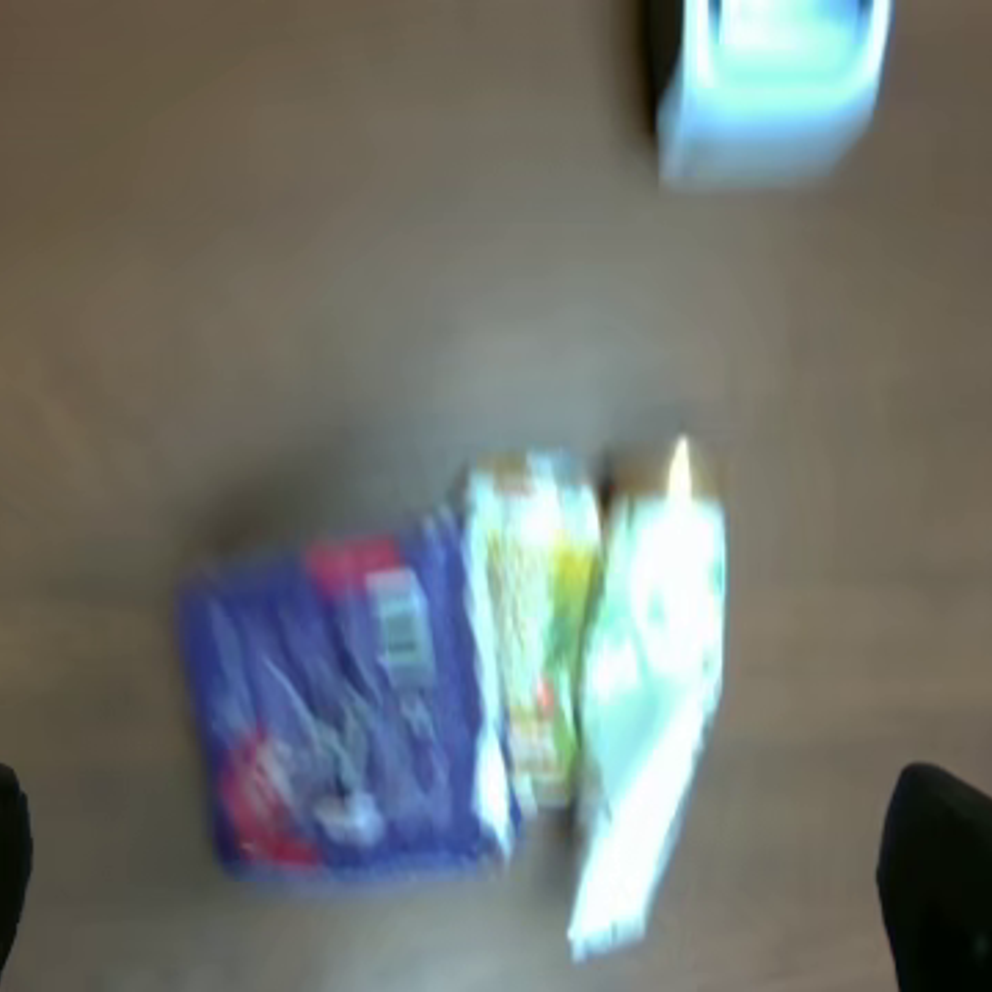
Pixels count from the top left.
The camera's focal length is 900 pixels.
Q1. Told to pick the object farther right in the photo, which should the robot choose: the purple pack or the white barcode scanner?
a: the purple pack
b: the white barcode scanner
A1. b: the white barcode scanner

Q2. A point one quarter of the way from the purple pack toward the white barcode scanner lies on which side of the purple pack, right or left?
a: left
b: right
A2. b: right

